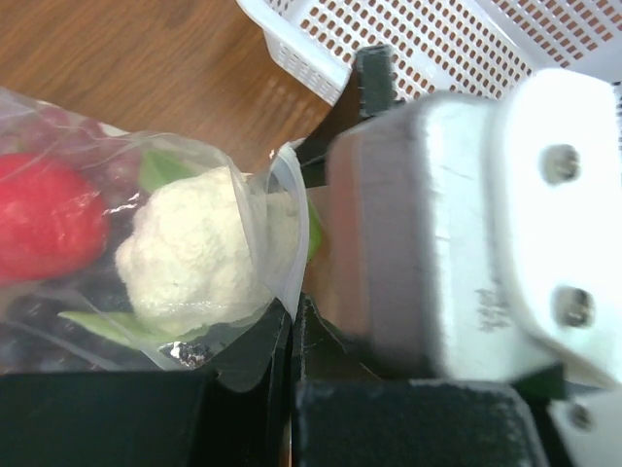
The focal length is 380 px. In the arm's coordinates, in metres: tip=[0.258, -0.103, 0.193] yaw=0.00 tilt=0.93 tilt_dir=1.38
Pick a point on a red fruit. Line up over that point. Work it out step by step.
Red fruit: pixel (54, 228)
Spot straight below the gripper: (296, 299)
Error right in the image ~ -0.131 m
Error up in the image ~ 0.036 m
Image right, in the arm's axes = (cos(yaw), sin(yaw)) = (cos(0.00), sin(0.00)) = (1.000, 0.000)
Image up, in the arm's axes = (-sin(yaw), cos(yaw)) = (0.000, 1.000)
Move = error right * image right + error up * image up = -0.131 * (1.000, 0.000) + 0.036 * (0.000, 1.000) = (-0.131, 0.036) m
Goal = tip + move = (0.258, -0.103) + (-0.131, 0.036) = (0.127, -0.067) m
Length of the move = sqrt((-0.131)**2 + 0.036**2) = 0.136 m
Lined up before moving (within 0.02 m)? 0.136 >= 0.02, so no
